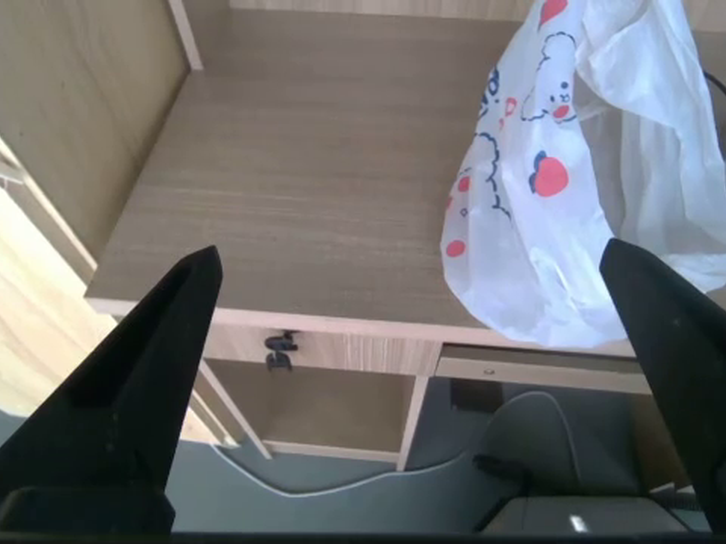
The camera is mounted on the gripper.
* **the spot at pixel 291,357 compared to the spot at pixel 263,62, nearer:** the spot at pixel 291,357
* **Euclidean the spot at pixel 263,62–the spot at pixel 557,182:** 44.3 cm
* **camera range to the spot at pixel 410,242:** 47.4 cm
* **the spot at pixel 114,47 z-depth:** 48.9 cm
